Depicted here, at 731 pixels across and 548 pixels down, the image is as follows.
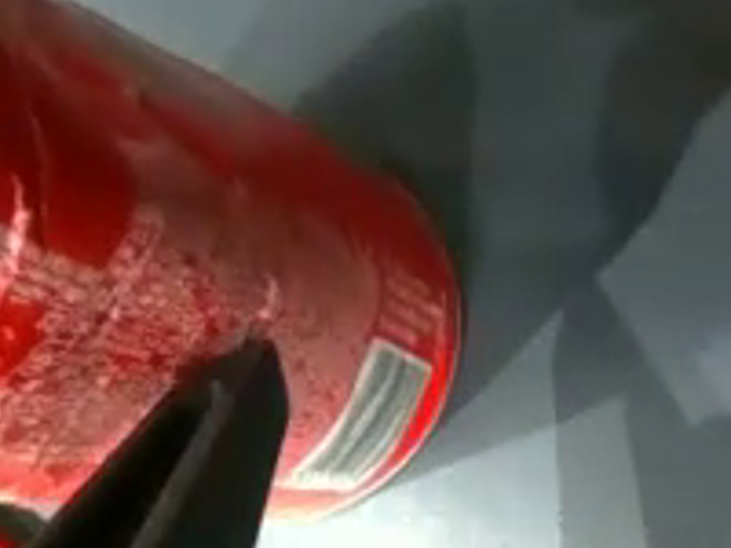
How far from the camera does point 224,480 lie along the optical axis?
0.364 ft

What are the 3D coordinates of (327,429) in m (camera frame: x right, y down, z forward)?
(-0.005, 0.024, 0.187)

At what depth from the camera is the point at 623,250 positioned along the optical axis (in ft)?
0.724

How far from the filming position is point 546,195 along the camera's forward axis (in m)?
0.228

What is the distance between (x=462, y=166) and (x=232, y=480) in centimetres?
13.0

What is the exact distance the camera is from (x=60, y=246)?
135 millimetres

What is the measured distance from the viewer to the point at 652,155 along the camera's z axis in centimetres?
22.2

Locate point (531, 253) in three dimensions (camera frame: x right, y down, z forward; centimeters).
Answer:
(3.1, -0.4, 22.6)

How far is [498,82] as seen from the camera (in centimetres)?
23.5

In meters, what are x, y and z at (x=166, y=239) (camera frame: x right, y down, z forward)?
(-0.021, -0.003, 0.144)

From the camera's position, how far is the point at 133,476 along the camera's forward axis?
10.6 centimetres

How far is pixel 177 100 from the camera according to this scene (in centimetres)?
15.4

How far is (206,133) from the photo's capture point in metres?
0.156
